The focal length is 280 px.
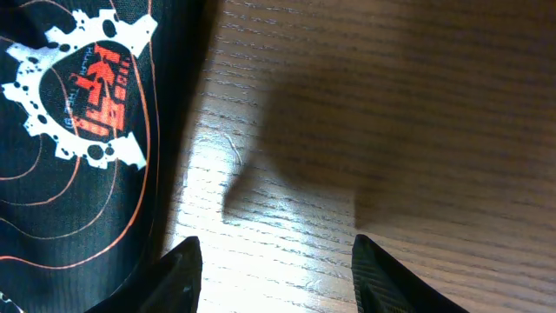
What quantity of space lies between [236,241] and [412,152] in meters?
0.073

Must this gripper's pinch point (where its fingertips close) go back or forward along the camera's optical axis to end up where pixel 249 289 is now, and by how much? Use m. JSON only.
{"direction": "forward", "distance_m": 0.022}

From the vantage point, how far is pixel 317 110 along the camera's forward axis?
0.318 ft

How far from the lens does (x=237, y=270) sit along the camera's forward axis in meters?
0.115

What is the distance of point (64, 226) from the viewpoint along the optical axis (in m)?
0.084

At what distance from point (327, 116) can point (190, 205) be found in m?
0.062

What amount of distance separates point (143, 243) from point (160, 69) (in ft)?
0.177

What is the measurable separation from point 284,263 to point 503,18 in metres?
0.110

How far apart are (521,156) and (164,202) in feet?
0.423

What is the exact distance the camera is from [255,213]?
108 millimetres

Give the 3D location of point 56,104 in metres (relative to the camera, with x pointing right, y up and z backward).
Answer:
(-0.058, 0.013, -0.074)

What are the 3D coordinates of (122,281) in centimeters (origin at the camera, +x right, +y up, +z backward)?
(-5.0, -4.1, -9.2)

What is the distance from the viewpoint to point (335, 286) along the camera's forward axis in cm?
11.3

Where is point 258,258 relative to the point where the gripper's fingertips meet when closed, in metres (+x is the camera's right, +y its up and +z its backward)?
(-0.007, -0.007, -0.018)

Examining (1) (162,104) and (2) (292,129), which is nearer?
(1) (162,104)

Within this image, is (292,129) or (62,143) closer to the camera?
(62,143)

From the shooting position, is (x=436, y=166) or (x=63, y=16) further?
(x=436, y=166)

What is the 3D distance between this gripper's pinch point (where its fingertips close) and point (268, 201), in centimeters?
2.1

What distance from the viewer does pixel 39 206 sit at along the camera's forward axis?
83 millimetres

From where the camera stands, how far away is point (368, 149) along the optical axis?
0.322 feet

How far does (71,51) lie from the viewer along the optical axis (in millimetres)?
72

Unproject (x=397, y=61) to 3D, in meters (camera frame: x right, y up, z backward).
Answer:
(0.039, 0.030, -0.091)

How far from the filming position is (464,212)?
0.329ft

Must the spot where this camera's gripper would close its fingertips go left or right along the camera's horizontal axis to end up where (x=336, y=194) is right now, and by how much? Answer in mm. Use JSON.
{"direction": "right", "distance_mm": 23}
